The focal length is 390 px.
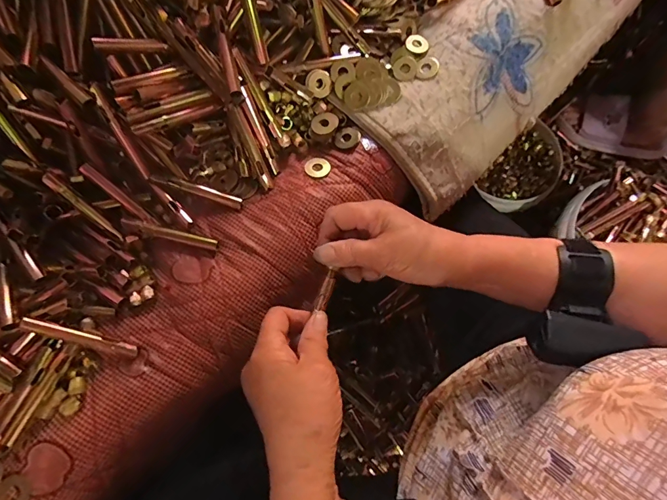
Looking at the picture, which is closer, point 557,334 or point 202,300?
point 557,334

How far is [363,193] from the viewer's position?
380 mm

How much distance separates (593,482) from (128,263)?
366 millimetres

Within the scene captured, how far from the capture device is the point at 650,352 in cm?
24.3

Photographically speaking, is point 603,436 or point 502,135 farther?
point 502,135

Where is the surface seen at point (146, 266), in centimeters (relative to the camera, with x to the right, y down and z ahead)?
(-17.0, 1.5, 35.4)

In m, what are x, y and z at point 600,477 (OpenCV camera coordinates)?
(0.139, 0.118, 0.203)

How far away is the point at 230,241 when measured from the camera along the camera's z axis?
0.36 metres

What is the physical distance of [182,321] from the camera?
33.9 centimetres

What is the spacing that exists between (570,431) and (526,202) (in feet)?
1.82

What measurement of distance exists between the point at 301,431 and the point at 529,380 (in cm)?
20.5

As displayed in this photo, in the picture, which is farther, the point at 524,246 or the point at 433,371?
the point at 433,371

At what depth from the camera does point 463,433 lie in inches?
12.59

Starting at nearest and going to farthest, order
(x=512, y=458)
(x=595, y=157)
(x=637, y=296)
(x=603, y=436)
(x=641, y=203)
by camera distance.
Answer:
(x=603, y=436)
(x=512, y=458)
(x=637, y=296)
(x=641, y=203)
(x=595, y=157)

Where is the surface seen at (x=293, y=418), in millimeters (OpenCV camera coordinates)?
(-25, 106, 246)

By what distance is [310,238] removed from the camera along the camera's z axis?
1.188 feet

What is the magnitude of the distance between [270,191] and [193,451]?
0.806ft

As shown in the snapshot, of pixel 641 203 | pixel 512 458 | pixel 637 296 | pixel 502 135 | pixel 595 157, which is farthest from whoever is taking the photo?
pixel 595 157

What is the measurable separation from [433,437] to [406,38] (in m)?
0.39

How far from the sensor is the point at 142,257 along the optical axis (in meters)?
0.35

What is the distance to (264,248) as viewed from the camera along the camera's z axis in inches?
13.86

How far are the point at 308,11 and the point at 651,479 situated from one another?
0.42m

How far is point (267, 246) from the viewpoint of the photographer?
1.158 ft
